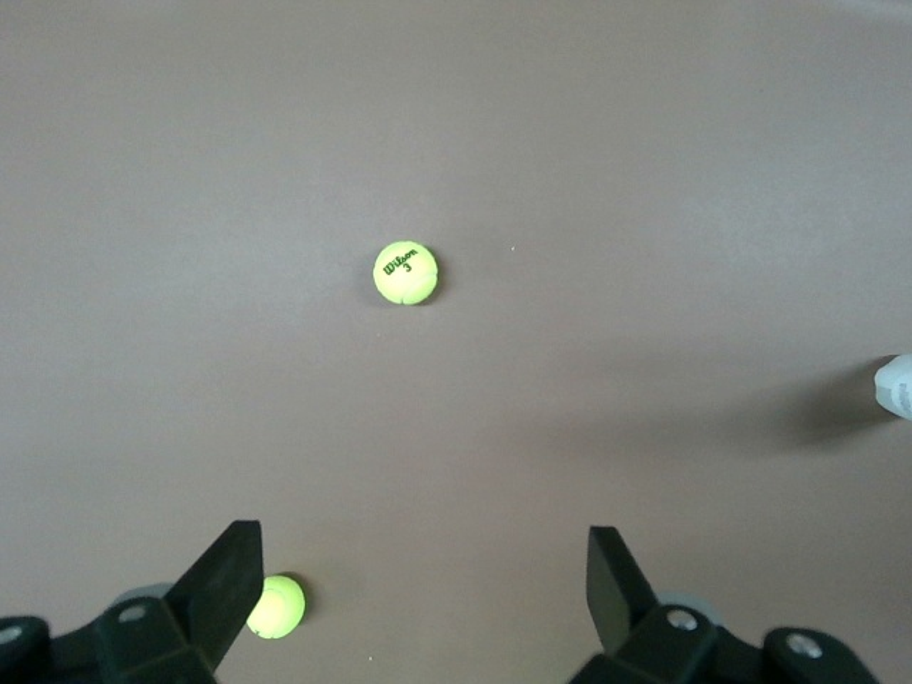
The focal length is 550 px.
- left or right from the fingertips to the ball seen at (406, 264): left
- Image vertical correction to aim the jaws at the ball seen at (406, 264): up
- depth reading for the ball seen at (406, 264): 574mm
